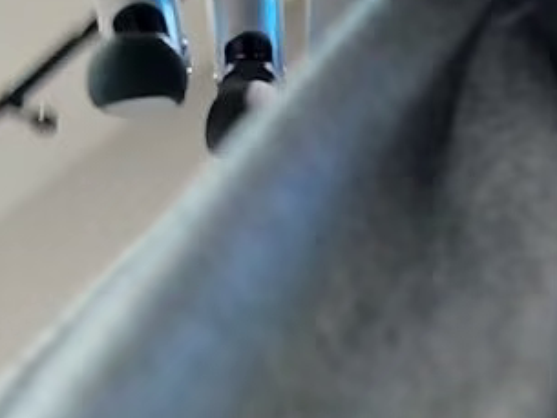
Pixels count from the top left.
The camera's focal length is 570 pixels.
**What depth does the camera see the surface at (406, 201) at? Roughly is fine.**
approx. 7 cm

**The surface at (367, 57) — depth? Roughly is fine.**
approx. 7 cm

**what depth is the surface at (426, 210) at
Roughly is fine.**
approx. 7 cm

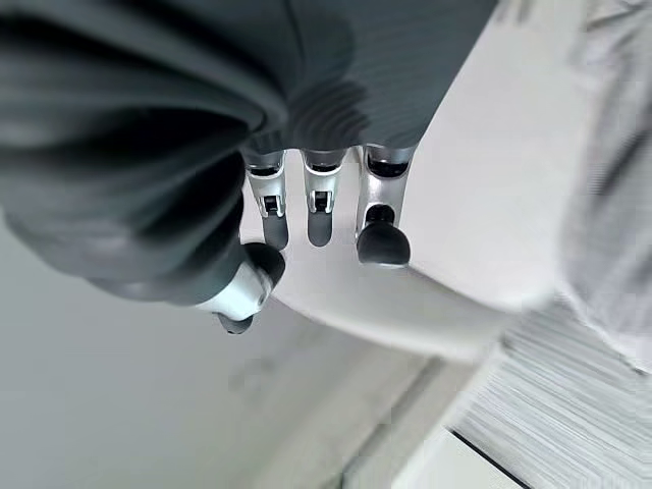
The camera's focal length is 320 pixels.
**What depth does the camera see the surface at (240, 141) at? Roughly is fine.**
approx. 6 cm

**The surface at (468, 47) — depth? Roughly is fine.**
approx. 7 cm

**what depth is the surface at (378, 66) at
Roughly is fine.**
approx. 7 cm

